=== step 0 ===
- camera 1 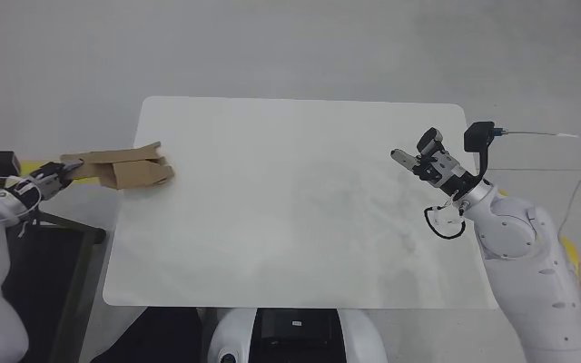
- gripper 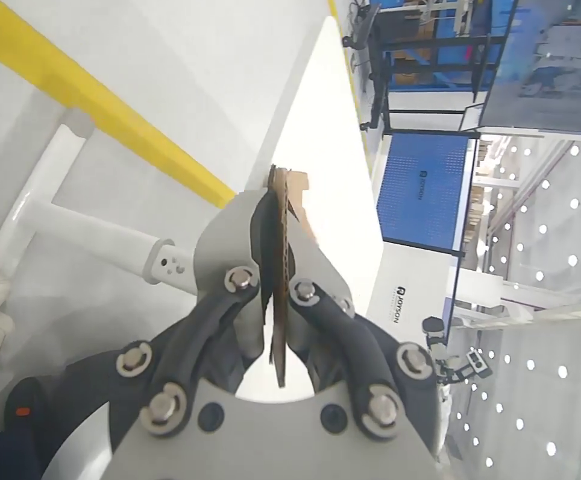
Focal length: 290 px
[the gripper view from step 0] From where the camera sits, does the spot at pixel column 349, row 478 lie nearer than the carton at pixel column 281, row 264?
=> Yes
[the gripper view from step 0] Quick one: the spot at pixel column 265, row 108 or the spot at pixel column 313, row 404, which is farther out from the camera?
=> The spot at pixel column 265, row 108
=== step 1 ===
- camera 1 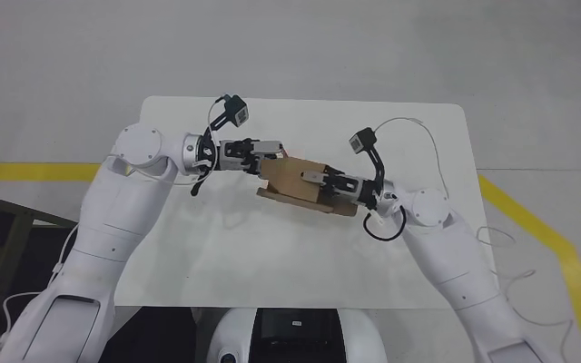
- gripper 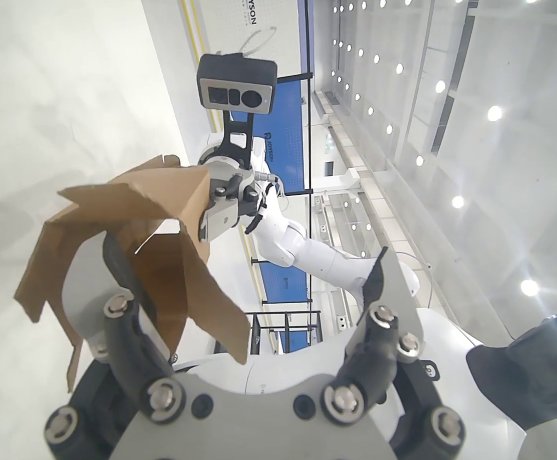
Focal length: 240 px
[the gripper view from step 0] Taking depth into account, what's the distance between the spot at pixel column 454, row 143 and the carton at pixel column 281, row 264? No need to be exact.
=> About 169 inches
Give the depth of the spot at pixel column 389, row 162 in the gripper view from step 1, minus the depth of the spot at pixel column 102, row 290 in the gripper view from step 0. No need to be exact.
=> 198 inches
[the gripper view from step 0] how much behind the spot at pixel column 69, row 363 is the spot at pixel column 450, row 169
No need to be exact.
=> About 114 inches
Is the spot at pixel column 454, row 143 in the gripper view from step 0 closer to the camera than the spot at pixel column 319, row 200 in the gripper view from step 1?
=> Yes
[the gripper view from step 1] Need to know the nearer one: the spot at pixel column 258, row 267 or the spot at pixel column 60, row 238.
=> The spot at pixel column 60, row 238
